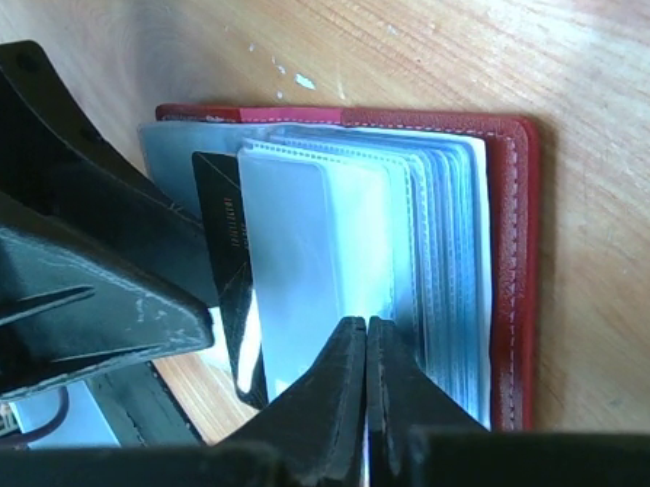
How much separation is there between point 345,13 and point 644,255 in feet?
0.293

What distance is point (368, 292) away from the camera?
0.150m

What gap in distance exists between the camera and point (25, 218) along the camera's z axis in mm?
176

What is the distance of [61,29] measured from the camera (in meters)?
0.317

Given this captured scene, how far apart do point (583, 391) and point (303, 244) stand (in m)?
0.077

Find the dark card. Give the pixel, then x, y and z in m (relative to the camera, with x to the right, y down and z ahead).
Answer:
[224, 240], at (-0.029, -0.001, 0.189)

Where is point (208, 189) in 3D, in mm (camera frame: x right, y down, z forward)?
(-34, -16, 188)

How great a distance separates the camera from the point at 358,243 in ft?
0.482

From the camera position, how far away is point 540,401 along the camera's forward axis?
134 millimetres

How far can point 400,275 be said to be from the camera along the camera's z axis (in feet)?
0.456

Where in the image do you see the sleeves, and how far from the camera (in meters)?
(442, 247), 0.131 meters

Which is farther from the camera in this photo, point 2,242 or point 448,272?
point 2,242

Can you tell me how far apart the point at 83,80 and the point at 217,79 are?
13.4 cm

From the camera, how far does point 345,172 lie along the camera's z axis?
14.3 cm

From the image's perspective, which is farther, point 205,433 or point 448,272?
point 205,433

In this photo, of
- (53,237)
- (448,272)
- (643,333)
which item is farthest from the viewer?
(53,237)

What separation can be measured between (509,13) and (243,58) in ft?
0.322

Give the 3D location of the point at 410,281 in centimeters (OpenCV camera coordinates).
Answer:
(1.9, 0.8, 13.8)

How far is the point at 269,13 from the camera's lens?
0.578 ft
